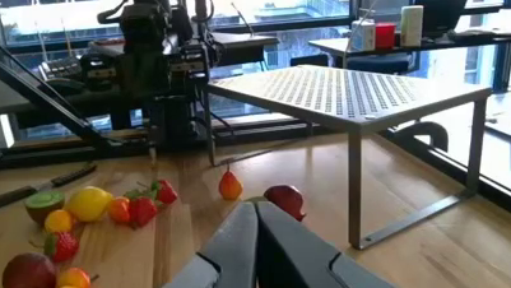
To line the gripper up with the perforated metal stand at (358, 102), it needs to move 137 millimeters right.
Lining the jaws up with the red strawberry at (61, 247) requires a translation of 179 millimeters left and 198 millimeters down.
The red strawberry at (61, 247) lies ahead of the gripper tips, along the gripper axis, by 272 millimeters.
The approach-axis offset between the TCP and the perforated metal stand at (358, 102) is 338 millimeters.
